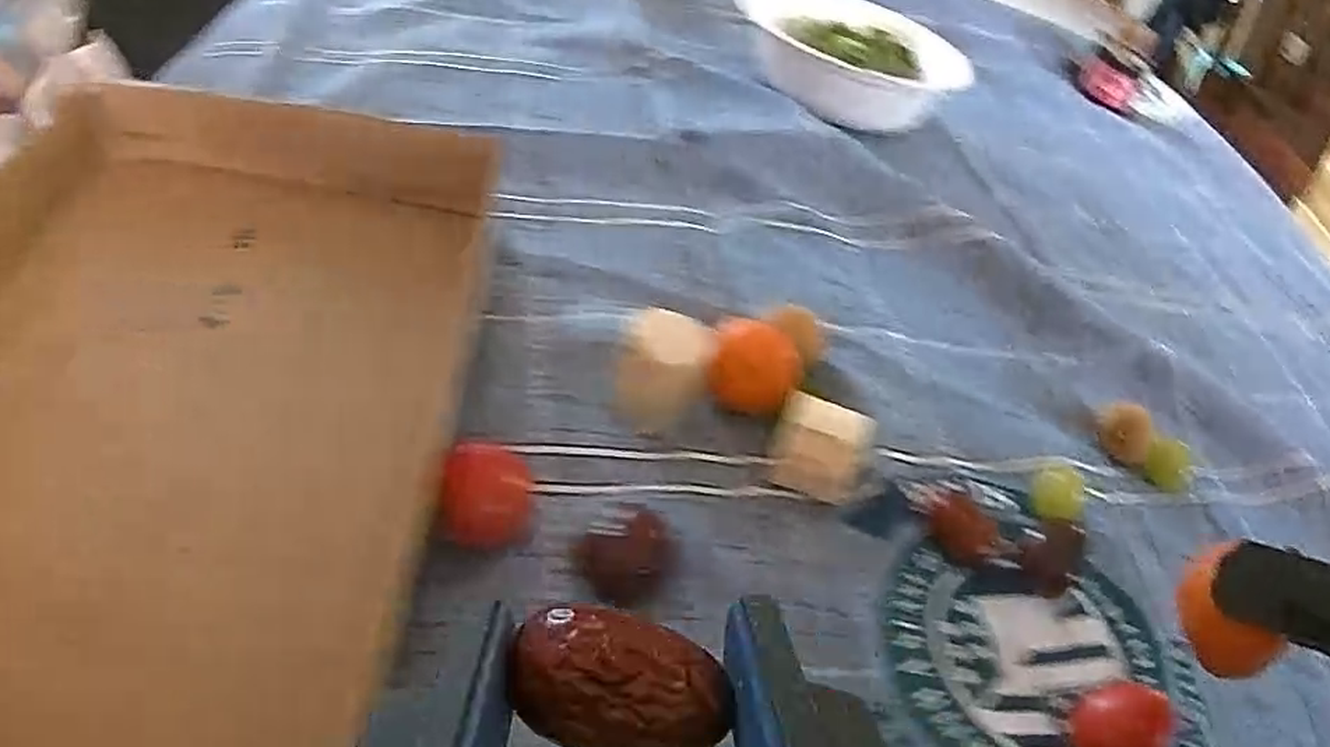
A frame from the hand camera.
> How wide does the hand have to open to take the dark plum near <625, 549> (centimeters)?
2.9 centimeters.
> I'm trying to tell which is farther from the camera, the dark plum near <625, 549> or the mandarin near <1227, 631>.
The dark plum.
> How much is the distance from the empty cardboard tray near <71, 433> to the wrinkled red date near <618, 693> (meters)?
0.232 meters.
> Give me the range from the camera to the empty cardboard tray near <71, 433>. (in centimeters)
24.8 centimeters.
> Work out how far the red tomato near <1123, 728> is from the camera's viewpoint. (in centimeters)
21.5 centimeters.
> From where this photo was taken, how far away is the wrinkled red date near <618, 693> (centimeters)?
10.8 centimeters.
